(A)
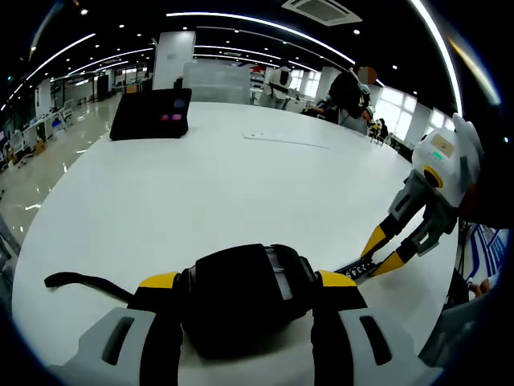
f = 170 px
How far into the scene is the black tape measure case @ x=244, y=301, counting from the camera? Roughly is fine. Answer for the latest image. The black tape measure case @ x=244, y=301 appears at a camera distance of 6 centimeters.
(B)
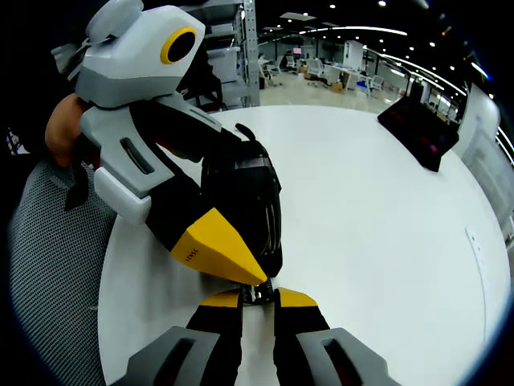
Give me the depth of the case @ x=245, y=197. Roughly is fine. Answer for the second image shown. The distance from the camera to the case @ x=245, y=197 is 9 centimeters.
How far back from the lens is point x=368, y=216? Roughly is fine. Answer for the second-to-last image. Point x=368, y=216 appears at a camera distance of 27 centimeters.
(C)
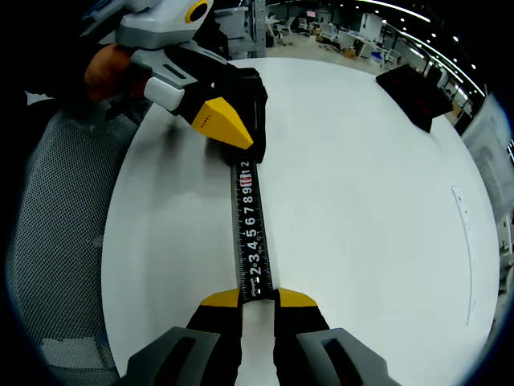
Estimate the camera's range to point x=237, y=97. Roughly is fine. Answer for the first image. The camera is separated from point x=237, y=97 by 98 centimeters.
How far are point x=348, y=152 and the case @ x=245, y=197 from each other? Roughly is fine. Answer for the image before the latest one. Taking depth into account, point x=348, y=152 and the case @ x=245, y=197 are 24 centimeters apart.
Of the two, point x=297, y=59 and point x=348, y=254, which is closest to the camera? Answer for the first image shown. Looking at point x=297, y=59 and point x=348, y=254, what sits nearer the lens is point x=348, y=254.
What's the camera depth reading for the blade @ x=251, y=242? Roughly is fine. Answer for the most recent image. Relative to the camera, the blade @ x=251, y=242 sits at a depth of 12 centimeters.
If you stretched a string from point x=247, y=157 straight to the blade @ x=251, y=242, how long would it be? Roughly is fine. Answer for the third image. distance from point x=247, y=157 to the blade @ x=251, y=242 is roughly 9 centimeters
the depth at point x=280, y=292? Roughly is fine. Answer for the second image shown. The distance from the camera to point x=280, y=292 is 10 centimeters.
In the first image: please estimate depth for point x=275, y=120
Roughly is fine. The range from the camera to point x=275, y=120 is 71 centimeters.
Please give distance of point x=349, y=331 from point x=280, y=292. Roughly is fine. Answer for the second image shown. The distance of point x=349, y=331 from point x=280, y=292 is about 8 centimeters.
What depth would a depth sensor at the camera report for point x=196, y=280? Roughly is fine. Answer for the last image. Along the camera's viewing axis, point x=196, y=280 is 13 centimeters out.
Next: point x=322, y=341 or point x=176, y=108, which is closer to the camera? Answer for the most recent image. When point x=322, y=341 and point x=176, y=108 are compared by distance to the camera, the closer is point x=322, y=341.
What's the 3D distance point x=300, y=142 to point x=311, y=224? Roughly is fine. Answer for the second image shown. Measured in 3D, the distance from point x=300, y=142 to point x=311, y=224 is 17 centimeters.
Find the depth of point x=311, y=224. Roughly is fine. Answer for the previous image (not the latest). The photo places point x=311, y=224 at a depth of 17 centimeters.
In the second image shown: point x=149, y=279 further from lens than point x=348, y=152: no
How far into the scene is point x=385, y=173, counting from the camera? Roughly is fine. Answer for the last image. The camera is separated from point x=385, y=173 by 16 centimeters.
